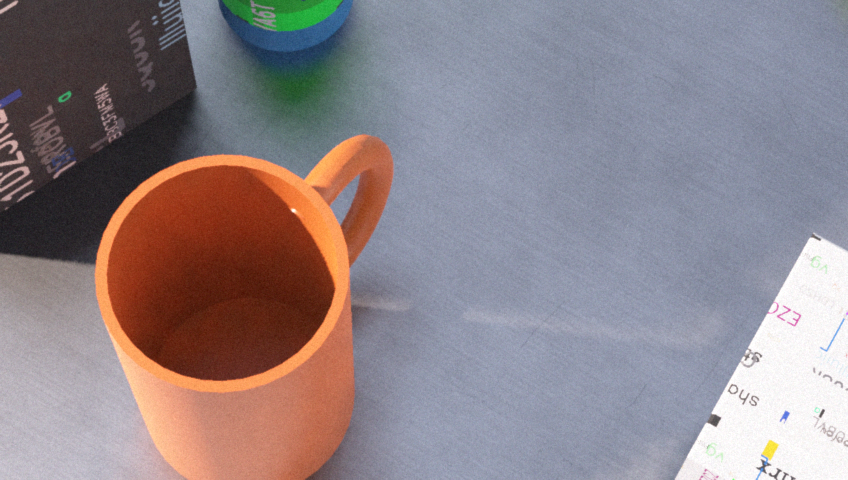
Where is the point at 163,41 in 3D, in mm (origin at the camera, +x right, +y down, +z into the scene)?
(-81, -62, 618)

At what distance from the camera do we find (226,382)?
1.670 feet

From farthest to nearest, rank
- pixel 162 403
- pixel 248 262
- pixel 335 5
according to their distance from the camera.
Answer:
pixel 335 5 → pixel 248 262 → pixel 162 403

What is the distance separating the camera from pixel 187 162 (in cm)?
53.1

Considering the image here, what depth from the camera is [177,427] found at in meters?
0.551

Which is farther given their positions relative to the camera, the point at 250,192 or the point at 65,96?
the point at 65,96

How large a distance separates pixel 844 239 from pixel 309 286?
17.9 centimetres

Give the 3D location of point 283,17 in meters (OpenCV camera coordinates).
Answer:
(-0.046, -0.072, 0.643)

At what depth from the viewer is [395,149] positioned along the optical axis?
2.146ft

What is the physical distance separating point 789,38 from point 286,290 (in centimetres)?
19.5

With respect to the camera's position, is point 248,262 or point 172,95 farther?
point 172,95

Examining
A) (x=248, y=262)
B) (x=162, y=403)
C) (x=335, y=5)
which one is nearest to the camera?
(x=162, y=403)

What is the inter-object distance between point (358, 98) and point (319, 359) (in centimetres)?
16.0

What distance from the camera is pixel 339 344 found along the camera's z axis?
1.758 feet

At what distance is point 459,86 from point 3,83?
0.160 meters

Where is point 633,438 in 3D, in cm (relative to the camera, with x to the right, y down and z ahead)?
(6.6, 6.2, 62.0)

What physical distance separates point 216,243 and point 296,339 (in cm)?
5.6

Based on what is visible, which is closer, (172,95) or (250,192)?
(250,192)

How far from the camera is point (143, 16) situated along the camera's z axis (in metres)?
0.596

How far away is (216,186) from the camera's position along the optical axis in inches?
21.42

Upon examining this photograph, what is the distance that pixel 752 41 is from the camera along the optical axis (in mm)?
671

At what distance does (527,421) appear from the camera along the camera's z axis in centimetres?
62.1

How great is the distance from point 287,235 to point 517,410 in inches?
4.04
